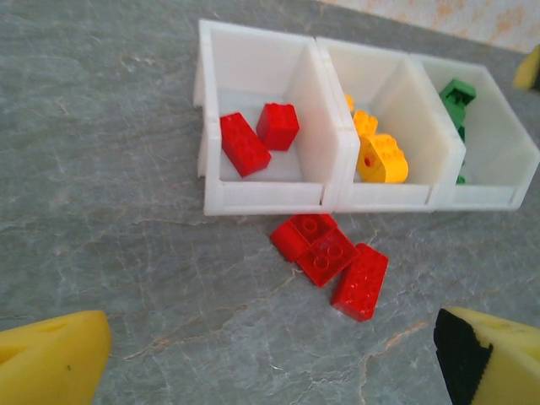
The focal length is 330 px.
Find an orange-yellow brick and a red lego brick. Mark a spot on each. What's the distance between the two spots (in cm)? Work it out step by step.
Orange-yellow brick: at (381, 160), depth: about 34.3 cm
Red lego brick: at (250, 156), depth: about 32.3 cm
Difference across the image: about 13.5 cm
Depth difference = 34.3 - 32.3 = 2.0 cm
Straight-line distance = sqrt(difference across the image^2 + depth difference^2) = sqrt(13.5^2 + 2.0^2) = 13.6 cm
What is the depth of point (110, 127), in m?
0.319
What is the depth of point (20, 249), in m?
0.249
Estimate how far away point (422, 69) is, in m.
0.377
